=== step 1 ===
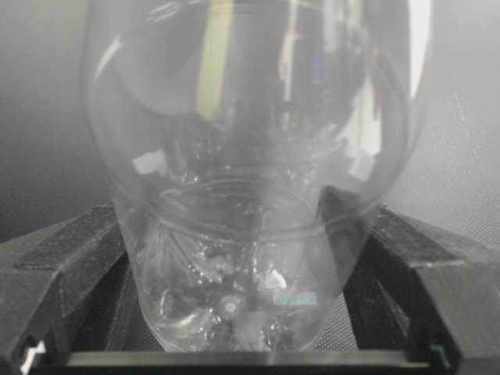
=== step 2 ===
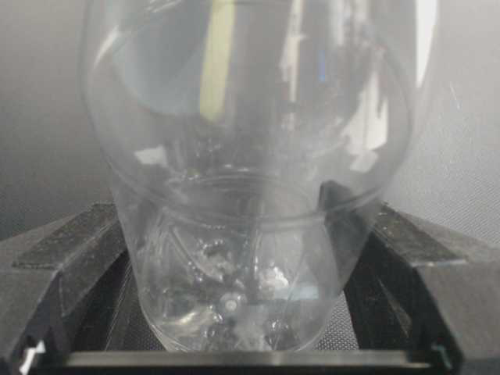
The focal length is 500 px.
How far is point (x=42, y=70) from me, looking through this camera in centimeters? 16.8 cm
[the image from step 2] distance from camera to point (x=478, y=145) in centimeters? 16.0 cm
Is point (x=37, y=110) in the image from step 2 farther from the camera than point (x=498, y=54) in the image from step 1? No
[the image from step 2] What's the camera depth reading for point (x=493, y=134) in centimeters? 16.2 cm
